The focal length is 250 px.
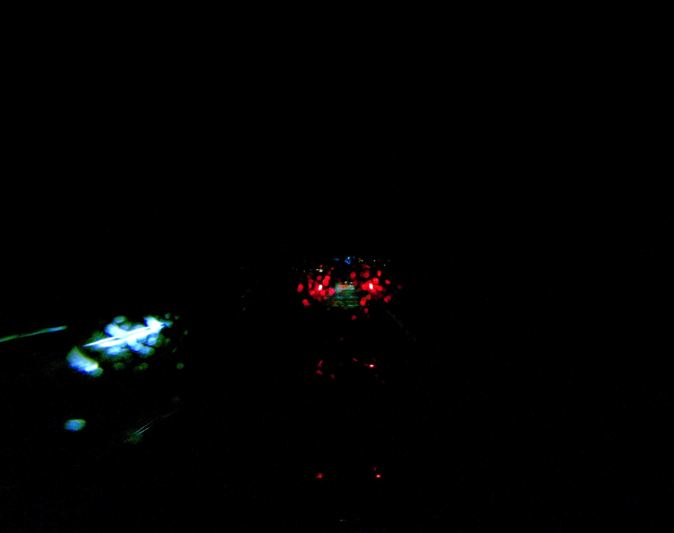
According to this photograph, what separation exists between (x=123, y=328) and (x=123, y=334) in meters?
0.10

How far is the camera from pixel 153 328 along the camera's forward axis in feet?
13.6

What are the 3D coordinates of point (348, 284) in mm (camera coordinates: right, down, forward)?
(187, 560, 7401)

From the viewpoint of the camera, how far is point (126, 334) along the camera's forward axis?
4064 mm

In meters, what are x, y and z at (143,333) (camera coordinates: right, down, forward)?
(-3.14, 1.06, 4.00)

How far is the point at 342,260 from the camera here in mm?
7604

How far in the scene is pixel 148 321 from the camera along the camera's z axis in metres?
4.15

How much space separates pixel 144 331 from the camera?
4.04m

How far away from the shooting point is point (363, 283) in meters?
7.39

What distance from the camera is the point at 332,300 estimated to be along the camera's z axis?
737 centimetres

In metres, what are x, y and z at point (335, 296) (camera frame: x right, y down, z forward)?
(-0.18, 0.91, 7.36)

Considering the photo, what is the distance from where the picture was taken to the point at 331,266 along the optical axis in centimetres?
737

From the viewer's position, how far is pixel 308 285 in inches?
293

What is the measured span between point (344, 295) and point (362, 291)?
552 millimetres
